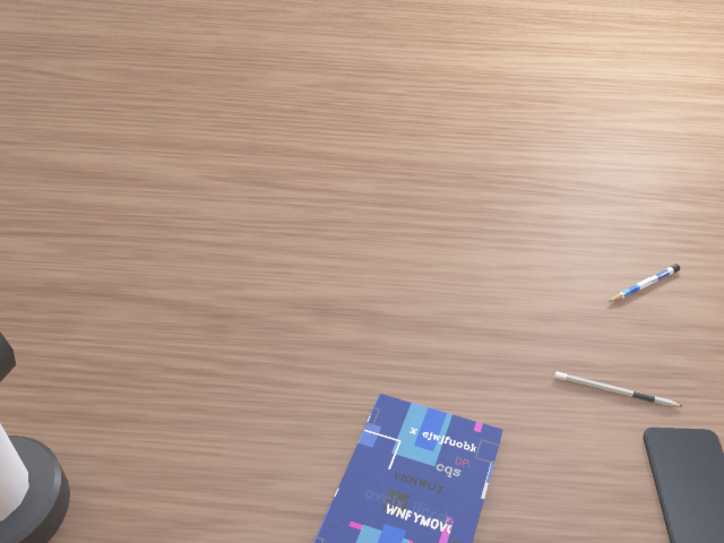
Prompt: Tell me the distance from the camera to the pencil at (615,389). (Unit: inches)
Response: 28.5

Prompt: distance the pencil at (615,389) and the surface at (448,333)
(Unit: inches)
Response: 7.1

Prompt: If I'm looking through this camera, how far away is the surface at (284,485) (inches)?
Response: 25.8

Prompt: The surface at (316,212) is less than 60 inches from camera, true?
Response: yes

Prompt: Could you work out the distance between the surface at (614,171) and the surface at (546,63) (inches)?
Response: 12.1

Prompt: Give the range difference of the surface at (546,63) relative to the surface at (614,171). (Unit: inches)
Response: 8.7

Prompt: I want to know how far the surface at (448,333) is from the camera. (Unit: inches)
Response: 31.0

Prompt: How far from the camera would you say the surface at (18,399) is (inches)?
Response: 28.5

